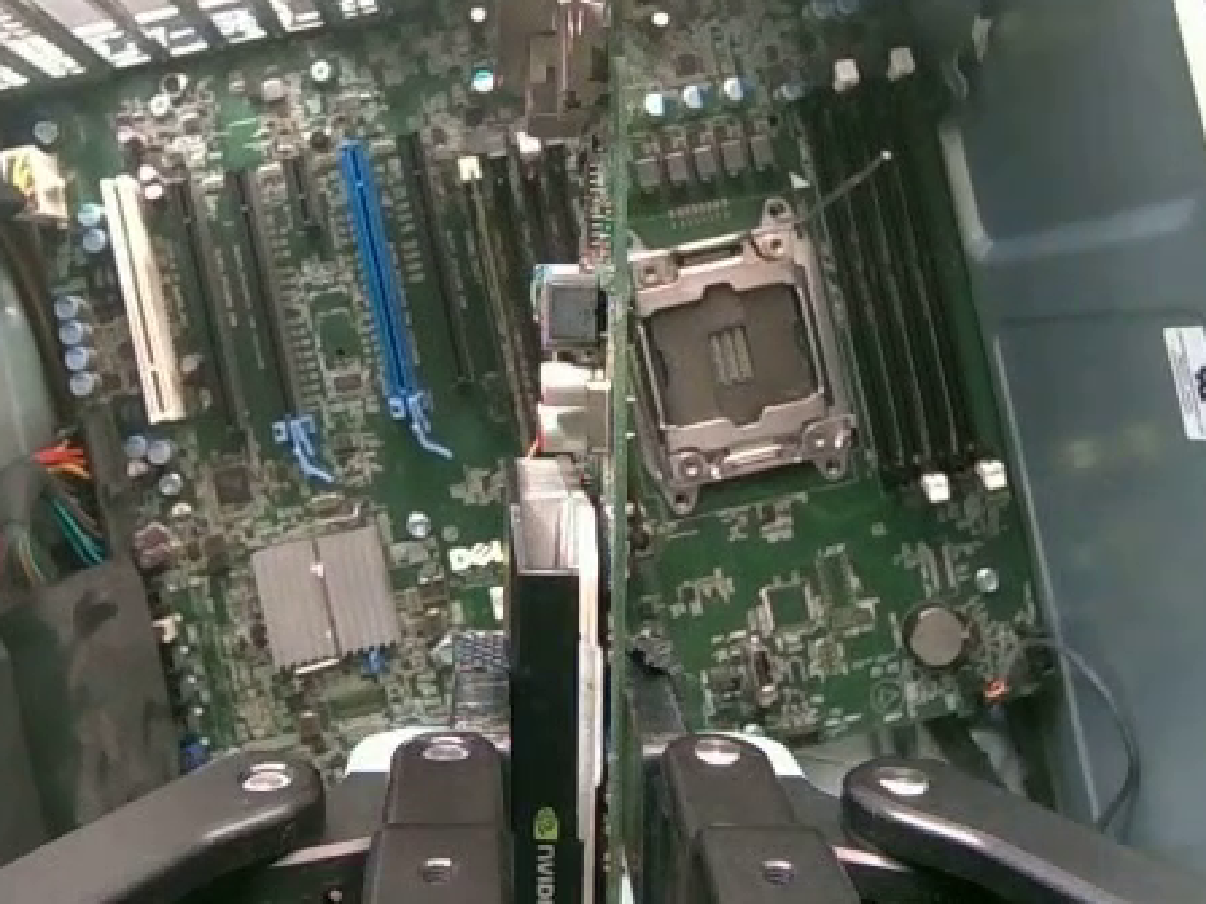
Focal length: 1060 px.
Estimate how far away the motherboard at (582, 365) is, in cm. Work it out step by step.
Actual span ≈ 31.2 cm
Endpoints: (96, 467), (968, 285)
Span in pixels = √((968 - 96)² + (467 - 285)²) = 891 px
Depth = focal length × actual span / span in pixels = 1060 × 31.2 / 891 = 37.1 cm
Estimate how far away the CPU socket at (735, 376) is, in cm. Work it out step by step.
Actual span ≈ 8.5 cm
Endpoints: (704, 239), (757, 473)
Span in pixels = √((757 - 704)² + (473 - 239)²) = 240 px
Depth = focal length × actual span / span in pixels = 1060 × 8.5 / 240 = 37.5 cm
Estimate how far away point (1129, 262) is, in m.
0.29
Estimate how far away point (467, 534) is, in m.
0.38
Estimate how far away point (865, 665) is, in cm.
37.8
